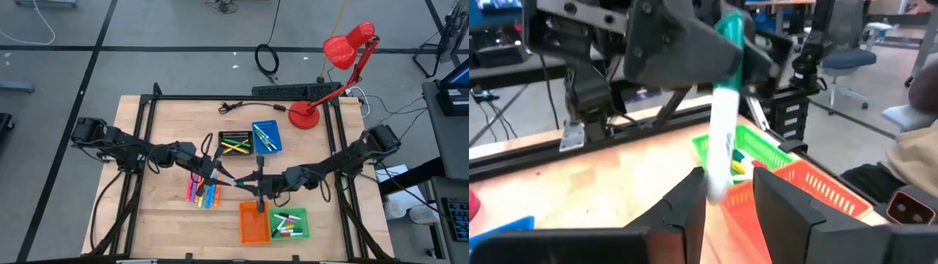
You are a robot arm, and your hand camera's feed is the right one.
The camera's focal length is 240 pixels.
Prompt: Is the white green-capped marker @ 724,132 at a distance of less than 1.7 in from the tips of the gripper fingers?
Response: yes

